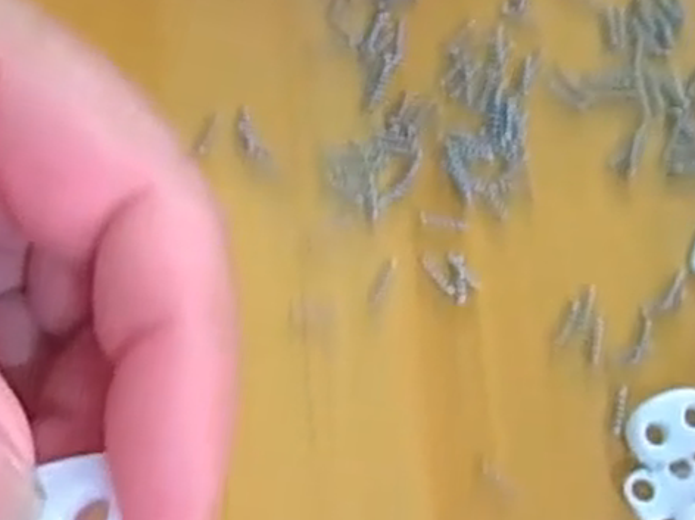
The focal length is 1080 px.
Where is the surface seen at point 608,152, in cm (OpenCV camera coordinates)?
(6.5, -2.7, 26.6)

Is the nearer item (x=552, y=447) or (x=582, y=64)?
(x=552, y=447)

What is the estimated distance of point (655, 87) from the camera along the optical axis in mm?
271

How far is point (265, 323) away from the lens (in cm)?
25.0

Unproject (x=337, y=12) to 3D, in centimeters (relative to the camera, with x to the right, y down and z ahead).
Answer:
(-0.2, -6.2, 27.3)

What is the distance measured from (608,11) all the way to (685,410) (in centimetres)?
10.4

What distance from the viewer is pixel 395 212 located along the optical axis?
10.18 inches

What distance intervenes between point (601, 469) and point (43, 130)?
16.3 cm

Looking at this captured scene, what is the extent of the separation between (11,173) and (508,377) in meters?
0.149

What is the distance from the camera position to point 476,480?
0.790ft

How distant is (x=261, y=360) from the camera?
24.7cm

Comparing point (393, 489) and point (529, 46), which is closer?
point (393, 489)

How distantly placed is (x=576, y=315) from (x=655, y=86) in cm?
6.5

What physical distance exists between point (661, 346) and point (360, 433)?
74 mm

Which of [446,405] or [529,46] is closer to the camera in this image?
[446,405]

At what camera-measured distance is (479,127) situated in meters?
0.265

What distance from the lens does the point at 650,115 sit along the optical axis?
26.8 centimetres

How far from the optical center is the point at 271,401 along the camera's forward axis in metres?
0.244

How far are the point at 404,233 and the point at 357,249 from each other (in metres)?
0.012

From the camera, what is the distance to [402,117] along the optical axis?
0.875 ft

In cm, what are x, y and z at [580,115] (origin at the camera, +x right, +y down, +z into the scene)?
(5.8, -3.6, 26.9)
